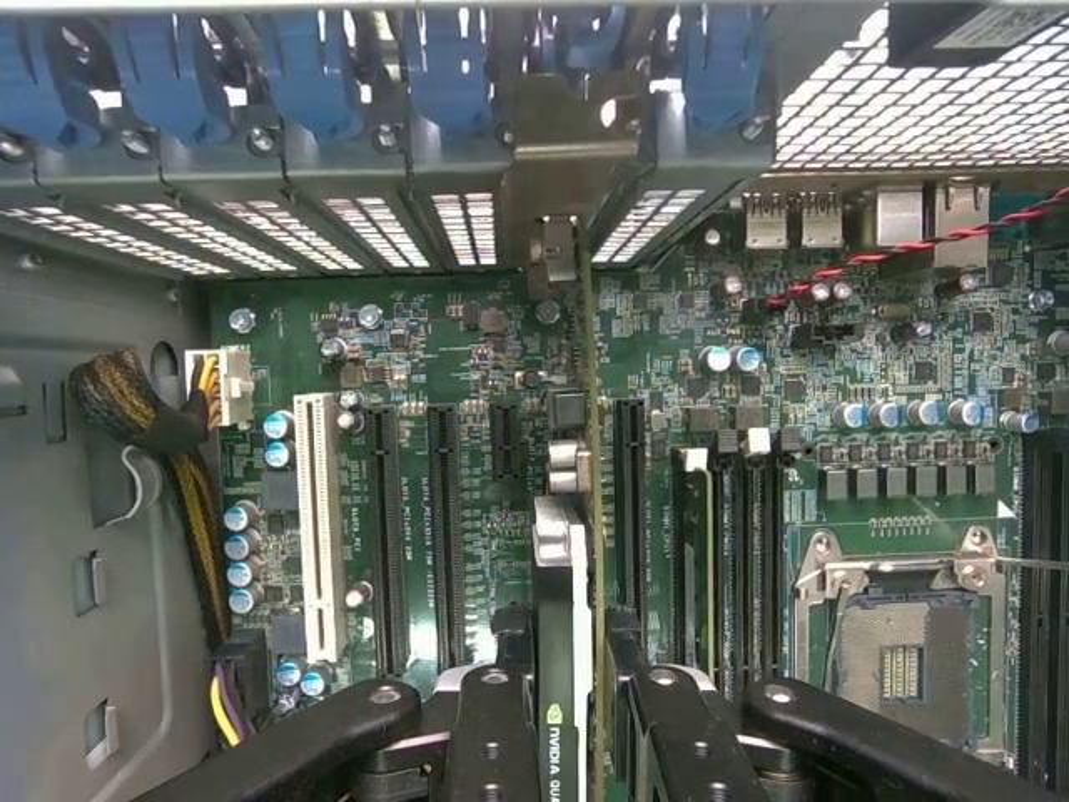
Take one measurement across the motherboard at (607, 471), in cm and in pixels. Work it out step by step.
Actual size ≈ 27.6 cm
Edges: (221, 446), (1019, 498)
Size in the image = √((1019 − 221)² + (498 − 446)²) = 800 px
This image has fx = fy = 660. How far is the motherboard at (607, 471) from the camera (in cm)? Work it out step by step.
Distance from the camera = focal length × actual size / size in the image = 660 × 27.6 / 800 = 22.8 cm
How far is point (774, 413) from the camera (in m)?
0.224
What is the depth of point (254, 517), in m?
0.216
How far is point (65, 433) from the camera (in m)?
0.153
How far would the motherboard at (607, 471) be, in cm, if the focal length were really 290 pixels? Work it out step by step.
Distance from the camera = focal length × actual size / size in the image = 290 × 27.6 / 800 = 10.0 cm
